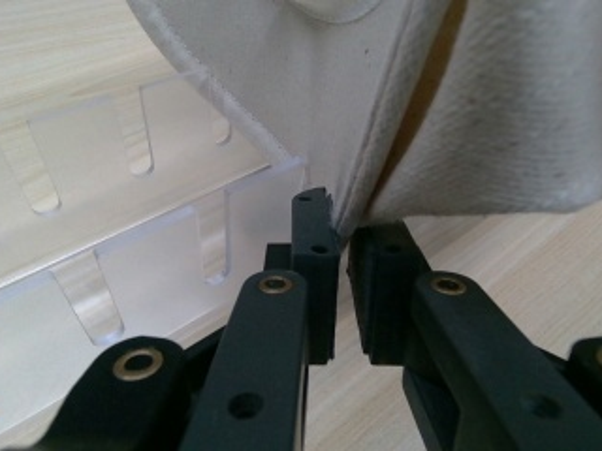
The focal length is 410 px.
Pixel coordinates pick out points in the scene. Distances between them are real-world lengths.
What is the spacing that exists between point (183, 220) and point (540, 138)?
9.0 cm

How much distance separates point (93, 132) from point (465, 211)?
0.137 m

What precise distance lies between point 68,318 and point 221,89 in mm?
95

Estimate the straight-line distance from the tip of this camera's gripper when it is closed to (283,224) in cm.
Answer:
4.0

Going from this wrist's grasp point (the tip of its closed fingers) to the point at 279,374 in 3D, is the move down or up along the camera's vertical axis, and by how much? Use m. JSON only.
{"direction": "down", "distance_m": 0.018}

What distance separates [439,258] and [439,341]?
5.38 inches

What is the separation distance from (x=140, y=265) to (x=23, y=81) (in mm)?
223

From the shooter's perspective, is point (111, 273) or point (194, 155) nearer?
point (111, 273)

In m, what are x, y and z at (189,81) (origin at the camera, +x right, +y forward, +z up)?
(-0.046, 0.167, 0.059)

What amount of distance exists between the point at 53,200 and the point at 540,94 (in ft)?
0.552

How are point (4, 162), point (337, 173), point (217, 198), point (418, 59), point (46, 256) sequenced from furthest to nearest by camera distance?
point (46, 256) > point (4, 162) > point (217, 198) > point (337, 173) > point (418, 59)

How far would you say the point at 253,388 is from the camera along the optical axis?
5.2 centimetres

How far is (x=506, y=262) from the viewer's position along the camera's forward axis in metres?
0.196

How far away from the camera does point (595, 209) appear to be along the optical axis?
22.1cm

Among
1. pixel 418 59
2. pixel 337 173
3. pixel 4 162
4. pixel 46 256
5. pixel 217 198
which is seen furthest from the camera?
pixel 46 256

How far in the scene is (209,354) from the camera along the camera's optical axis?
6.8 cm

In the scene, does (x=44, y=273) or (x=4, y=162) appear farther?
(x=4, y=162)

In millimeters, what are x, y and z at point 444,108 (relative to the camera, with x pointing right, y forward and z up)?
(26, 72, 21)

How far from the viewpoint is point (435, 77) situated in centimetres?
7.1

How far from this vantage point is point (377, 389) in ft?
0.510

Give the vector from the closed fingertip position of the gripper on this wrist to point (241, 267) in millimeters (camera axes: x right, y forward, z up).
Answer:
(-35, 40, -14)

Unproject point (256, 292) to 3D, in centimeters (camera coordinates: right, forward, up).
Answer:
(-0.8, 7.2, -1.2)

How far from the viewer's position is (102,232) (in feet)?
0.620

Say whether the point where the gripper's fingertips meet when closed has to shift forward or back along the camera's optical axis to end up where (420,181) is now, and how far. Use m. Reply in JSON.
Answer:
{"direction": "back", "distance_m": 0.030}

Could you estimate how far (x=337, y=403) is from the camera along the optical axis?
152mm

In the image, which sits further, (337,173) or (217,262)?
(217,262)

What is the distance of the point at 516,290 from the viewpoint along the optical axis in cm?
18.6
